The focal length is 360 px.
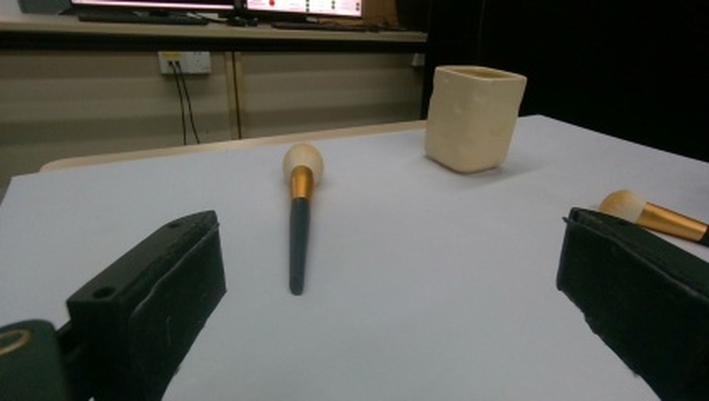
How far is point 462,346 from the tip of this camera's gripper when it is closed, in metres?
0.13

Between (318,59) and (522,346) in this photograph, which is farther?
(318,59)

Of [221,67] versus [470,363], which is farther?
[221,67]

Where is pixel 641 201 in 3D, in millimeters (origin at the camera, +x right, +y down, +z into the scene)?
(265, 0, 334)

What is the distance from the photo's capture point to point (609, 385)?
18.8cm

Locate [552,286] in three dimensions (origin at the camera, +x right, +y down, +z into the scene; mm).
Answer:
(139, 60, 254)

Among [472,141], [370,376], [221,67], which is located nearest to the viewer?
[370,376]

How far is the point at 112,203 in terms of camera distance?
1.047ft

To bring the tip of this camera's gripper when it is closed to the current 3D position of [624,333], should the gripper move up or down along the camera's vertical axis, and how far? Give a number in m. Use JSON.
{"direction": "down", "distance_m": 0.019}

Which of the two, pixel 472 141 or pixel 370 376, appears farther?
pixel 472 141

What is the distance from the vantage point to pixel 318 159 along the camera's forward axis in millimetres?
359

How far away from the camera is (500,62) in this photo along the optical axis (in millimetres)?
1372

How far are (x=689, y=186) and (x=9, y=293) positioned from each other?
651 mm

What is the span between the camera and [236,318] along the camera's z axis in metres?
0.21

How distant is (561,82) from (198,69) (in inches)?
48.83

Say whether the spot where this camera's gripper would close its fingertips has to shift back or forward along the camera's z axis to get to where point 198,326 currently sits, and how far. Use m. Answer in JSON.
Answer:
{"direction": "back", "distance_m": 0.034}

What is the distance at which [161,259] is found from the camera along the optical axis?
69mm

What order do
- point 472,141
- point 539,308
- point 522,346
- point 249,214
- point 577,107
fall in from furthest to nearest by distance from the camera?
point 577,107 > point 472,141 > point 249,214 > point 539,308 > point 522,346

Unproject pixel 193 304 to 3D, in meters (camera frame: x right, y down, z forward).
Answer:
(-0.035, 0.022, 0.078)

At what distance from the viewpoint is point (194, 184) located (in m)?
0.36

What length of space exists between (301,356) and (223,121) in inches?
57.59

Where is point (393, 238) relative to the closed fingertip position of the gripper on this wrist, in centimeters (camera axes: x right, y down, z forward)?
(2.2, 2.3, 18.3)

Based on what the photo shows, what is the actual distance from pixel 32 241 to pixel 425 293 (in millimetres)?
288

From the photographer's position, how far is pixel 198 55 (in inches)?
52.13

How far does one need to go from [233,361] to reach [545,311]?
0.629ft

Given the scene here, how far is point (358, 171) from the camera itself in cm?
41.3

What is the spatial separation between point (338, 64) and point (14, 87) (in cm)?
114.7
